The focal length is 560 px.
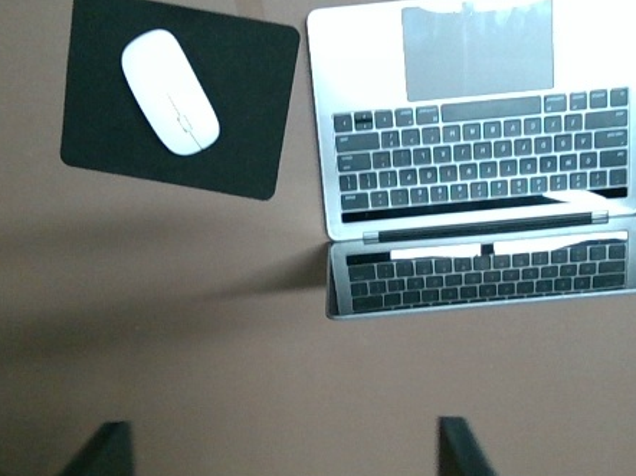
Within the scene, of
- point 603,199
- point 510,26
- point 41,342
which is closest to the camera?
point 510,26

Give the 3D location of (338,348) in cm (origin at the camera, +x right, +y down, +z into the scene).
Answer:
(2.1, 11.2, 56.8)

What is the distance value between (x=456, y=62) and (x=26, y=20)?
391 mm

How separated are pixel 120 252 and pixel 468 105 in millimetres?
360

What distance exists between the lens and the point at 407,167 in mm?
520

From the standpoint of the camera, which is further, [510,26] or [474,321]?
[474,321]

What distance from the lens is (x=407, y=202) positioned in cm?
52.6

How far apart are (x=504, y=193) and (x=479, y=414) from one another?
23.4 cm

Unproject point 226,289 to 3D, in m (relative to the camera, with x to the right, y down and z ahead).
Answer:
(-0.090, 0.051, 0.555)

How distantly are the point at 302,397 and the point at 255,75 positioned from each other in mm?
325

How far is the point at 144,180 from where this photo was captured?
1.743ft

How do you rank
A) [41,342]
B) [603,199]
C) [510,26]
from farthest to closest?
[41,342]
[603,199]
[510,26]

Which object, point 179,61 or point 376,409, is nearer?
point 179,61

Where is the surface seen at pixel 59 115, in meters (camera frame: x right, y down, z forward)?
(-0.241, -0.115, 0.519)

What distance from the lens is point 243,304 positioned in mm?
558

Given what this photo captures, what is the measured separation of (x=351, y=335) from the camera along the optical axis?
564 millimetres

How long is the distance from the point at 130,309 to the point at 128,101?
0.672ft

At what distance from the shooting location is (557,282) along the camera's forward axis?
36.5cm

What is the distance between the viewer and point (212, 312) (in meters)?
0.561

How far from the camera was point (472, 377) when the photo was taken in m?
0.573

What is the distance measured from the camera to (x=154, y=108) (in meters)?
0.494

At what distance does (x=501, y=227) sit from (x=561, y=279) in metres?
0.165

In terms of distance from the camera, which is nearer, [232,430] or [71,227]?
[71,227]
